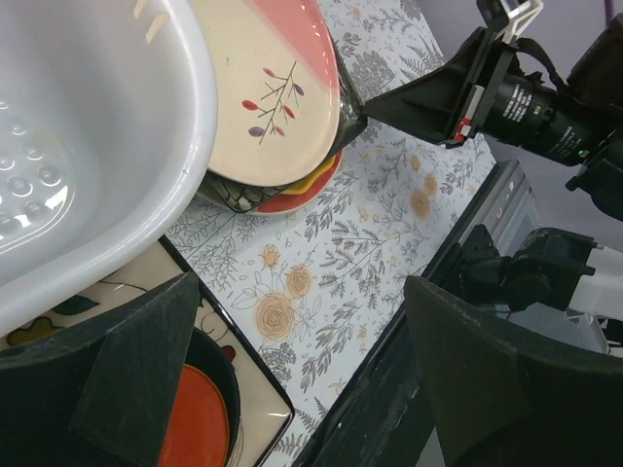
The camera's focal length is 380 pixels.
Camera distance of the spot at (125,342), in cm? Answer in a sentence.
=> The estimated depth of the spot at (125,342) from the camera is 8.9 centimeters.
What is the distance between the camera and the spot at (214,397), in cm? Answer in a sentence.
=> The spot at (214,397) is at a depth of 26.0 centimeters.
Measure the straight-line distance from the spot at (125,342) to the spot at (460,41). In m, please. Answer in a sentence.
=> The direct distance between the spot at (125,342) and the spot at (460,41) works out to 0.679 meters.
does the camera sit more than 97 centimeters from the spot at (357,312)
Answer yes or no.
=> no
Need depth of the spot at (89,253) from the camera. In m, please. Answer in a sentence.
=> The z-distance from the camera to the spot at (89,253) is 0.140 meters.
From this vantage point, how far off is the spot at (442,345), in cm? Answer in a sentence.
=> Seen from the camera, the spot at (442,345) lies at a depth of 10.9 centimeters.
